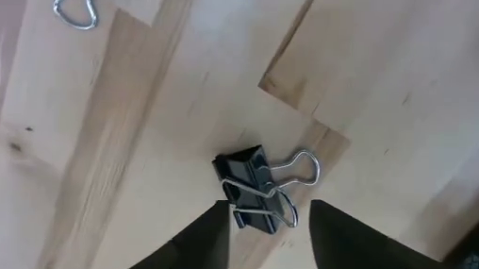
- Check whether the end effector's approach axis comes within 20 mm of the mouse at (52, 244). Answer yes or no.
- This photo doesn't show any mouse.
